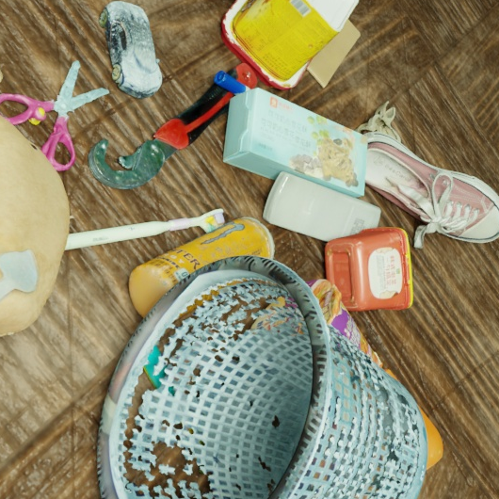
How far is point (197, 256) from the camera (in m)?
0.773
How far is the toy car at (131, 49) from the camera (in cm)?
87.0
